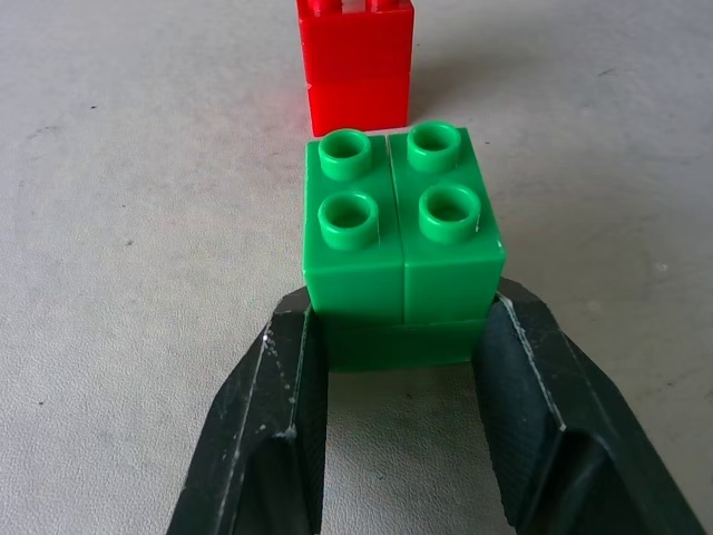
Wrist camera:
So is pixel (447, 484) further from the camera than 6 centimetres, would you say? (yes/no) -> Yes.
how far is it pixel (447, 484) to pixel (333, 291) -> 4.1 centimetres.
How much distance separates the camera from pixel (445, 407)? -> 8.5 centimetres.
